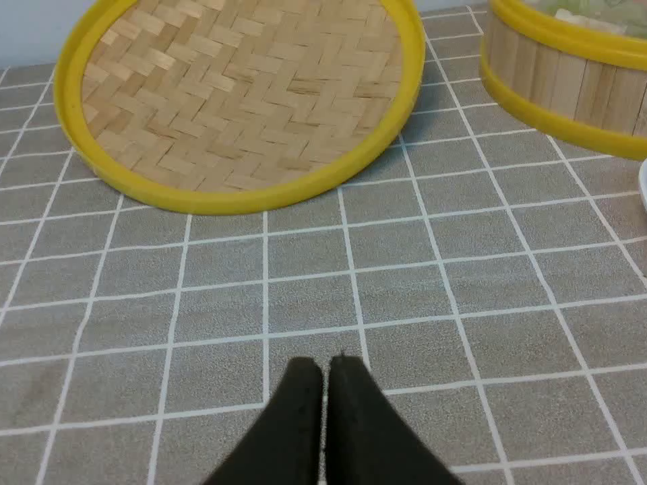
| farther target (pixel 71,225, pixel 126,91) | pixel 126,91 |
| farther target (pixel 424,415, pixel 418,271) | pixel 418,271 |
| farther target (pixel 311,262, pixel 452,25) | pixel 452,25 |
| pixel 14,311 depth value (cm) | 33 |
